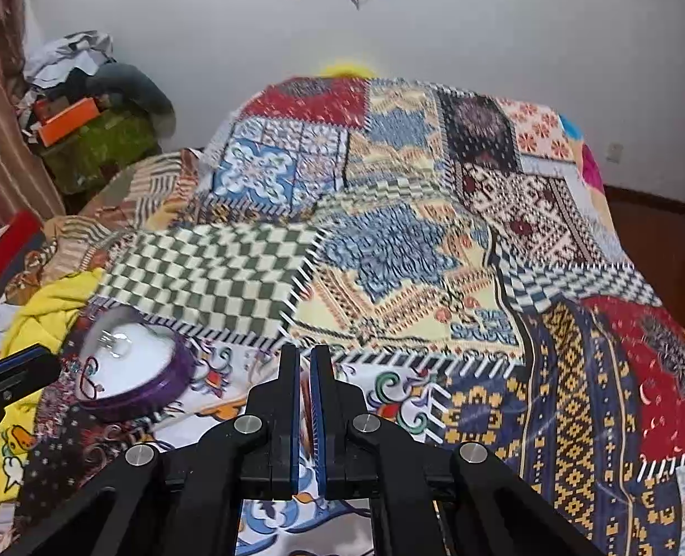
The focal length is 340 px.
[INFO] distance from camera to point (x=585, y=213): 18.0 inches
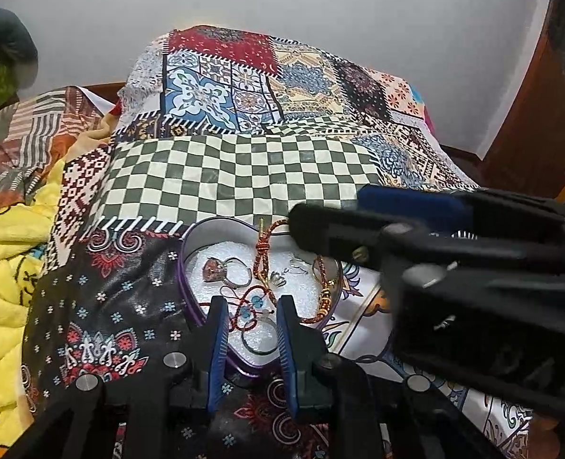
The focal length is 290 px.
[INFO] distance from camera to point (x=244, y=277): 6.8 inches
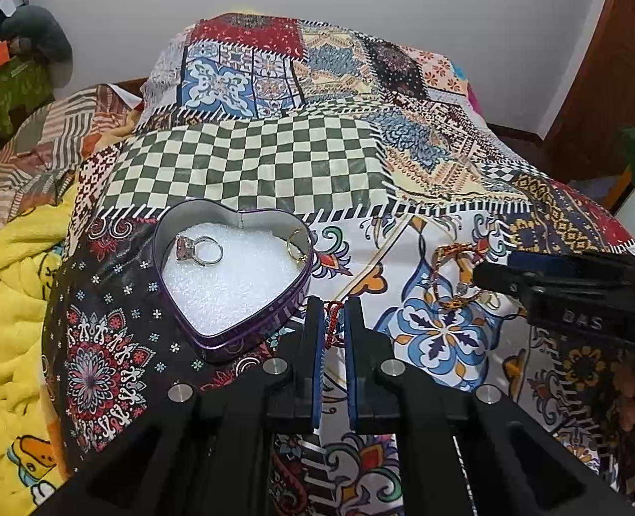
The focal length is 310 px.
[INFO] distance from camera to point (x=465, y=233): 9.1 inches
